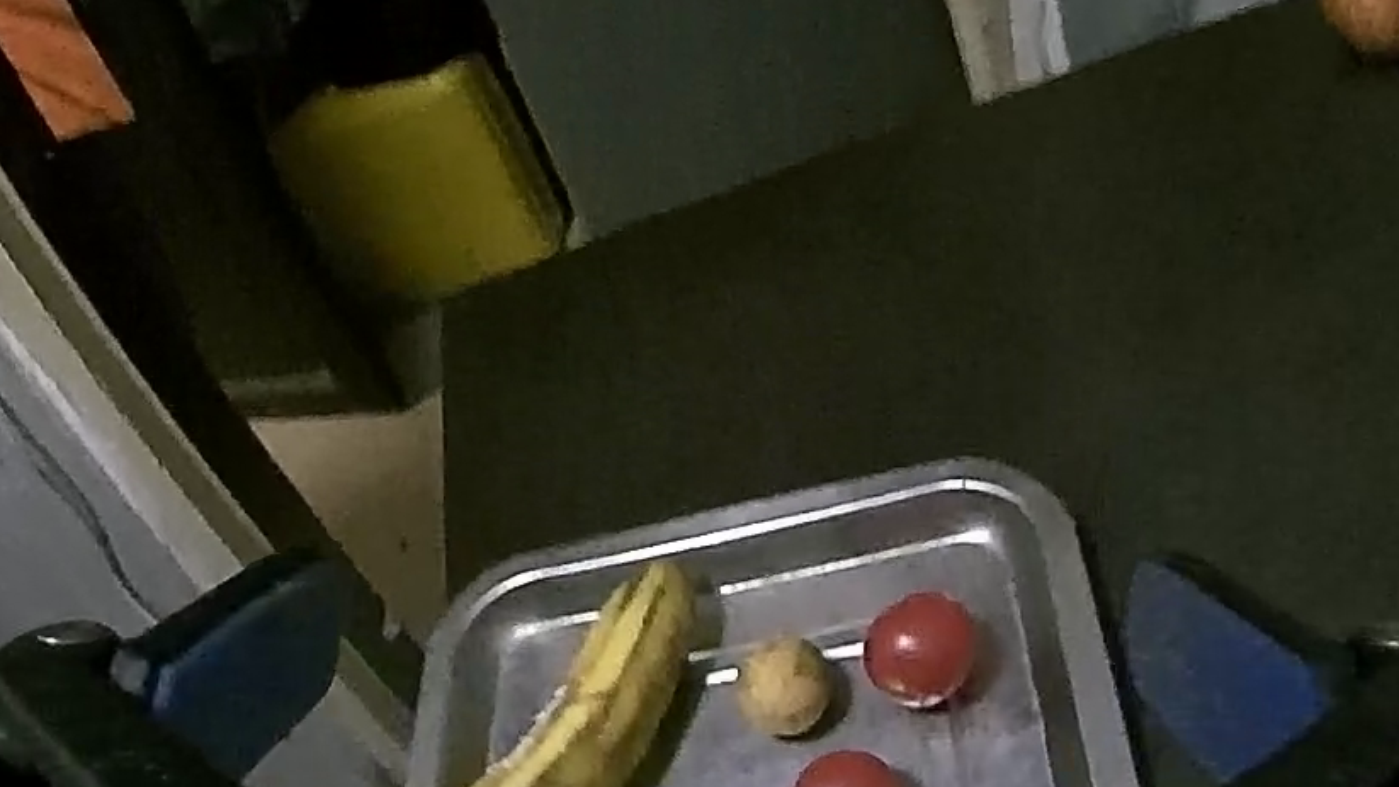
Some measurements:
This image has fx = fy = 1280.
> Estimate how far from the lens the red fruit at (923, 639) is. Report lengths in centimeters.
33.1 cm.
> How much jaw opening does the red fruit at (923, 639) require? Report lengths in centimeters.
About 3.1 cm across.
